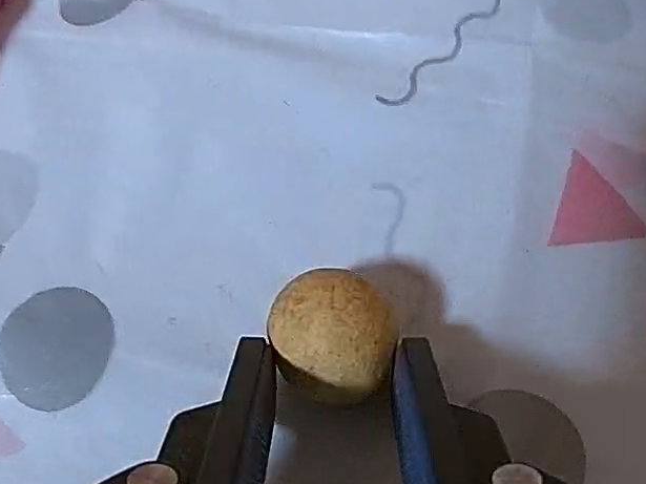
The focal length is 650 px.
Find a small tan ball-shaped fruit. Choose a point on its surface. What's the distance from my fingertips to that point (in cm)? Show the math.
Where the fingertips would meet: at (336, 360), depth ≈ 12.9 cm
Small tan ball-shaped fruit: at (333, 336), depth ≈ 11.4 cm
Forward = object depth - fingertip depth = 11.4 - 12.9 = -1.5 cm
Right of the fingertips ≈ -0.1 cm
Down from the fingertips ≈ -0.9 cm
Straight-line distance = √(forward² + right² + down²) = √((-1.5)² + (-0.1)² + (-0.9)²) = 1.8 cm
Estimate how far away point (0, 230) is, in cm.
15.8
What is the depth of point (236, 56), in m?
0.182
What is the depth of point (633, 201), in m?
0.146
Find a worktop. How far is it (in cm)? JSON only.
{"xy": [242, 103], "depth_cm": 17.3}
